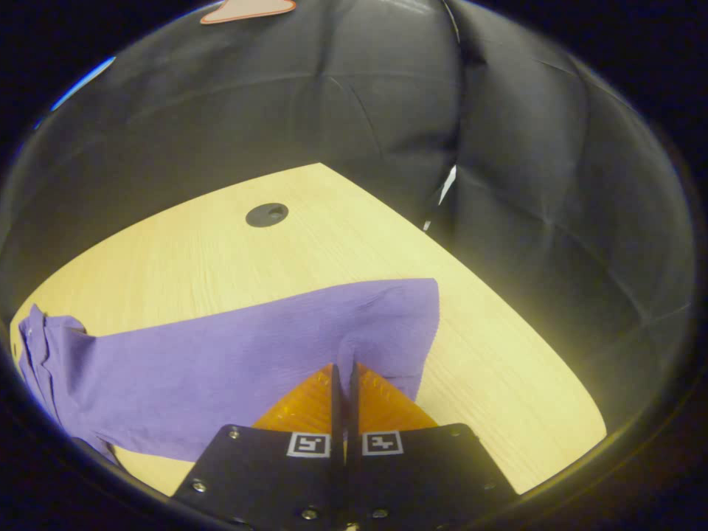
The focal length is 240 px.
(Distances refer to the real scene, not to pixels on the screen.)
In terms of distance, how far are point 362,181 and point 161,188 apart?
42.0 cm

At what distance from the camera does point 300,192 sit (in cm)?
35.6

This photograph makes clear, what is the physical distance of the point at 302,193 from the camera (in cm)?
35.3

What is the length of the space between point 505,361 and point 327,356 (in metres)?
0.156

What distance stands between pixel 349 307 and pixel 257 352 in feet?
0.281

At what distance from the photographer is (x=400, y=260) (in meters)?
0.251

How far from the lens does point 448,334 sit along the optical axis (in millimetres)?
185

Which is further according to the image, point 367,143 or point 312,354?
point 367,143

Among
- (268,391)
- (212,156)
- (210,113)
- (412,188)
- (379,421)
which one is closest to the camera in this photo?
(379,421)

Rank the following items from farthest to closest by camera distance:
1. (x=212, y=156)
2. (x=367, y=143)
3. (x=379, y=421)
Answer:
(x=367, y=143), (x=212, y=156), (x=379, y=421)

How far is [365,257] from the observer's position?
25.3cm

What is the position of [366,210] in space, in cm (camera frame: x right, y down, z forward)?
(1.8, -8.6, 31.9)

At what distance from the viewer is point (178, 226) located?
0.988 feet

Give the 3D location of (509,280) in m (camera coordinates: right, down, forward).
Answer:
(0.374, 0.038, 0.479)

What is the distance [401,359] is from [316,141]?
43.3cm

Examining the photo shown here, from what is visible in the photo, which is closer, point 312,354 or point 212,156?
point 312,354

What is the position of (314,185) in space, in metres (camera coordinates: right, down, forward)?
(-0.065, -0.153, 0.372)

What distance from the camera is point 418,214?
66.1cm

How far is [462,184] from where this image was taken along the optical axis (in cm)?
50.1

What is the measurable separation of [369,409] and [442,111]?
59.8cm

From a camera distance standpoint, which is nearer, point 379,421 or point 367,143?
point 379,421

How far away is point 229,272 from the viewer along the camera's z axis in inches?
9.23

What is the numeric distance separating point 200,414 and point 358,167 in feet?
1.724
